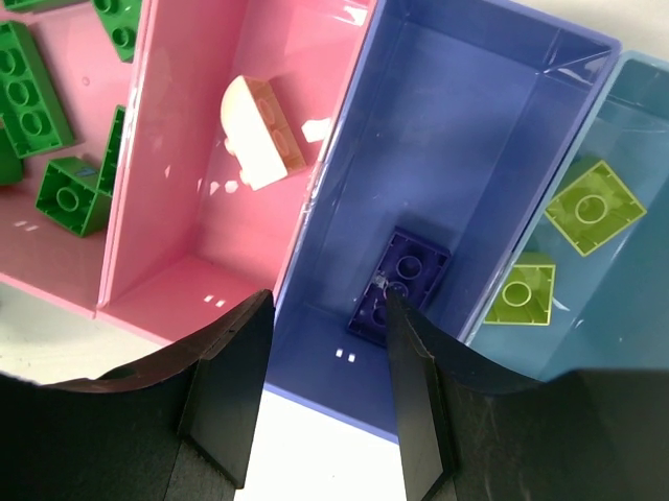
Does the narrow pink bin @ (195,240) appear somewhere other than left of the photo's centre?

no

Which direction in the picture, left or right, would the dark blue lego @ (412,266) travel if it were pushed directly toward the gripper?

left

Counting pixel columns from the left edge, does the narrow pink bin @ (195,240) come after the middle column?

no

